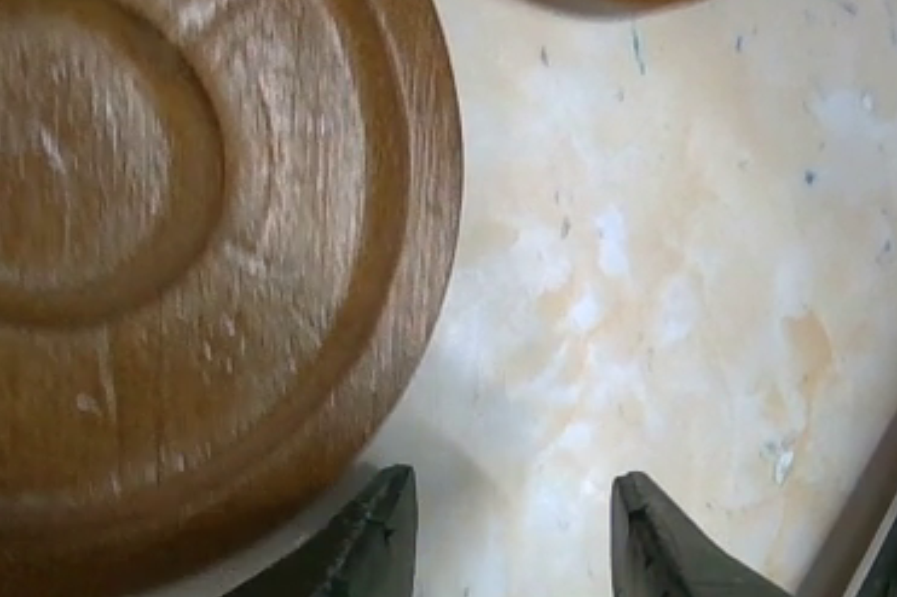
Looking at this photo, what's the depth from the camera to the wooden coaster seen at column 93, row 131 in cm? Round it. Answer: ~11cm.
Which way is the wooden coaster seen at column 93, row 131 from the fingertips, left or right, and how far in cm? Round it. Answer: Left: 5cm.
